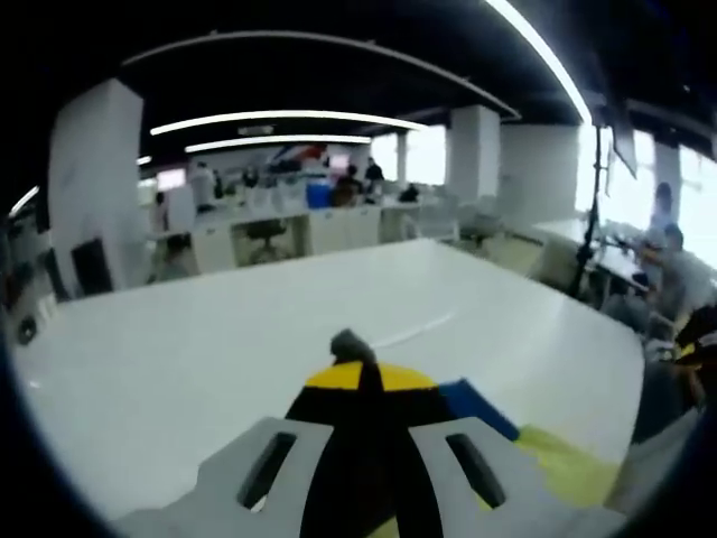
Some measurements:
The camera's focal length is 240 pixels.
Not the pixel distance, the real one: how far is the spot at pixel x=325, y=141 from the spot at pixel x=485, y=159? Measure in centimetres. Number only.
413
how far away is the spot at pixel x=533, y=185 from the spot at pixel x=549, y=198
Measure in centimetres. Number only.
44
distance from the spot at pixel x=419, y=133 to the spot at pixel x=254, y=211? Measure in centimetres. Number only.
489
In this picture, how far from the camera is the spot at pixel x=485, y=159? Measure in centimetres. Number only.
374
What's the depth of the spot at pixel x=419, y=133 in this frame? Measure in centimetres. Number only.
530
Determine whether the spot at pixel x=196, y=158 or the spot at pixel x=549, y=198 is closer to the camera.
spot at pixel x=549, y=198
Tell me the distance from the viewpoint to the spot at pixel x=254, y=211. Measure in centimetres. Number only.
204
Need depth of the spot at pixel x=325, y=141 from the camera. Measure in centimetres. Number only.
578
